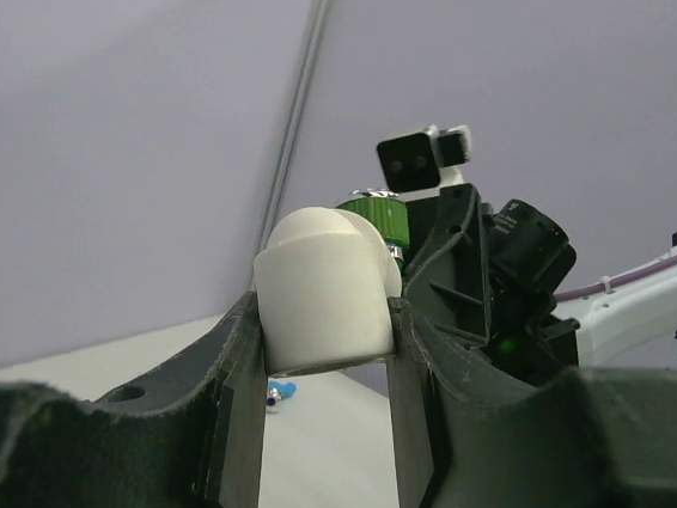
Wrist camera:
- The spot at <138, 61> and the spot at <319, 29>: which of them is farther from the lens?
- The spot at <319, 29>
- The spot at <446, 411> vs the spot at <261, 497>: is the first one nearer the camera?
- Yes
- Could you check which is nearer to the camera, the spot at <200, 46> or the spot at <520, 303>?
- The spot at <520, 303>
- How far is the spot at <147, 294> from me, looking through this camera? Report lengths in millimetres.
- 857mm
